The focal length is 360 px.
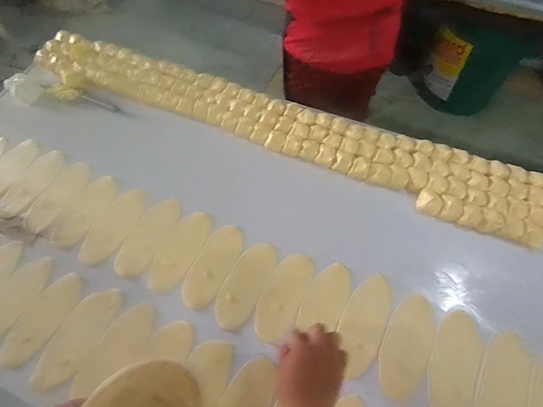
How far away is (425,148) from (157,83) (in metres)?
0.68

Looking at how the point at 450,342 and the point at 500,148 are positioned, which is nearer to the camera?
the point at 450,342

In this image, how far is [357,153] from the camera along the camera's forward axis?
80.8 centimetres

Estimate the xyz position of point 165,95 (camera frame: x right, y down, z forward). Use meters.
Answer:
(-0.266, -0.273, 0.922)

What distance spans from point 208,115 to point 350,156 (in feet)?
1.18

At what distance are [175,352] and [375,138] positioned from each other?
61.4 centimetres

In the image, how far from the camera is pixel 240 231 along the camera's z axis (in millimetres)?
759

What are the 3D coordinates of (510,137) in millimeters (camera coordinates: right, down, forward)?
(1235, -344, 1803)

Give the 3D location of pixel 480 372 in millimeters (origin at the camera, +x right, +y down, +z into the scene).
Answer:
(349, 283, 584)

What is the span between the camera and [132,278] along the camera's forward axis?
2.372 ft

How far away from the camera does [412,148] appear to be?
803 millimetres

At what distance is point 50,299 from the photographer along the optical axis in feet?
2.35

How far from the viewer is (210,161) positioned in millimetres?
879

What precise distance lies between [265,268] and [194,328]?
0.17 m

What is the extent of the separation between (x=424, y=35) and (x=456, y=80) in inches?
10.99

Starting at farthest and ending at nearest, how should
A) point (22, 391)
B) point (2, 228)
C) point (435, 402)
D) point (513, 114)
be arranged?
point (513, 114) → point (2, 228) → point (22, 391) → point (435, 402)

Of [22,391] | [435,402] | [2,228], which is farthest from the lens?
[2,228]

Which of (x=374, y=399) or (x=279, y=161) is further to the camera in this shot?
(x=279, y=161)

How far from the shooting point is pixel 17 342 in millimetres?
675

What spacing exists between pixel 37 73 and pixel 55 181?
1.224 feet

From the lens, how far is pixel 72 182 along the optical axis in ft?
2.76

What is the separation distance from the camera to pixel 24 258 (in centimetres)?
76.0

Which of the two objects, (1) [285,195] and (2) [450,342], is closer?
(2) [450,342]
